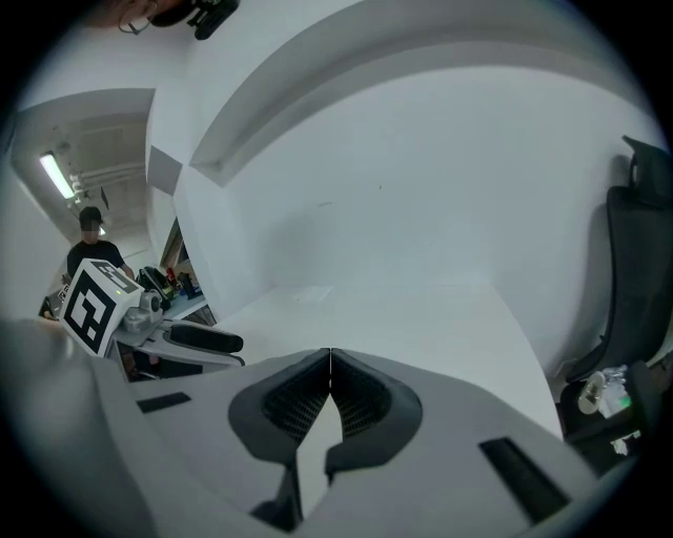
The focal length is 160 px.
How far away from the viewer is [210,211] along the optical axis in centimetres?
66.4

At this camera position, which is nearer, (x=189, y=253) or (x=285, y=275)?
(x=285, y=275)

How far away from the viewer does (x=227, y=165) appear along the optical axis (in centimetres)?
62.8

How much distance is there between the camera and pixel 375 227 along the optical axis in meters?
0.425

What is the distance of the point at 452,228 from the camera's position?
332 mm

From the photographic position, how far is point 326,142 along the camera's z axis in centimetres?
39.6

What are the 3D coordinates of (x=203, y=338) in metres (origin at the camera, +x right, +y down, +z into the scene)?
(-0.183, 0.098, 0.171)

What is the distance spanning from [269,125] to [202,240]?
0.596 meters

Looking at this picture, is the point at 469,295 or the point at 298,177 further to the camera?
the point at 298,177

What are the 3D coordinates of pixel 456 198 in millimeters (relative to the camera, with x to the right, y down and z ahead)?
(284, -166, 303)

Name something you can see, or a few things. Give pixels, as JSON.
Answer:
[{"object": "person", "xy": [90, 248]}]

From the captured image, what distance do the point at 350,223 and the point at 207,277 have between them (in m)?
0.785

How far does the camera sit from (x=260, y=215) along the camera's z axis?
62.8 cm

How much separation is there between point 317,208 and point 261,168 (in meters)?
0.318

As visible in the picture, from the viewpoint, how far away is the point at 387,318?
0.338 meters

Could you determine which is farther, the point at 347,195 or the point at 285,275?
the point at 285,275

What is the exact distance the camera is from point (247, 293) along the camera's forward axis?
82.5cm

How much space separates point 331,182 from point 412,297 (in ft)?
1.302
